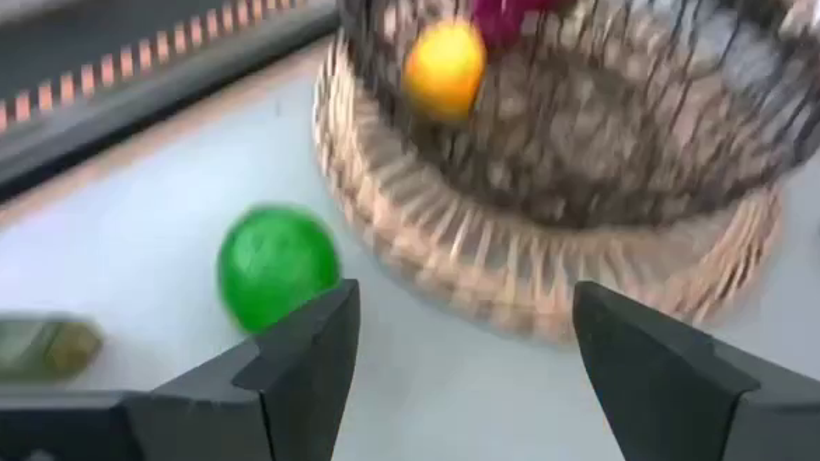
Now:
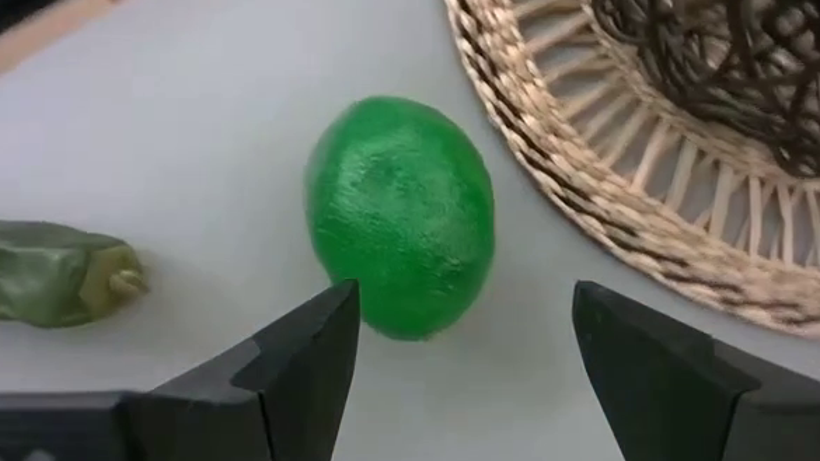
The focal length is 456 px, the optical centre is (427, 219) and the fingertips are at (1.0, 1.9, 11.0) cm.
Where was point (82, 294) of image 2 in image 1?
[50, 354]
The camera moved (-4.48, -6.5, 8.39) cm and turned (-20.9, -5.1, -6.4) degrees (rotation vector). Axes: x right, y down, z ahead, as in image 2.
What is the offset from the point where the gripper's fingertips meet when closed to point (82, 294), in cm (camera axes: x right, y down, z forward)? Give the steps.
In image 1: (50, 354)
Lens distortion: small
With the camera's turn undone = (50, 354) rotated by (20.9, 5.1, 6.4) degrees = (118, 144)
Disparity in y = 144 − 294 = -150 px
Pixels from centre = 144 − 219 = -75 px
Depth = (focal length × move down − pixels from centre × move ahead) / disparity = (456 × (-6.5) − (-75) × 8.39) / (-150) = (-2964 − (-629.25)) / (-150) = -2334.75 / (-150) = 15.6 cm
Right of the camera ≈ -12.0 cm
Down from the camera ≈ 2.6 cm
From the fingertips = (right, down, depth) − fingertips = (-12.0, 2.6, 15.6) − (1.0, 1.9, 11.0) = (-13.0, 0.7, 4.6) cm
Would closing now pinch that exact spot? no
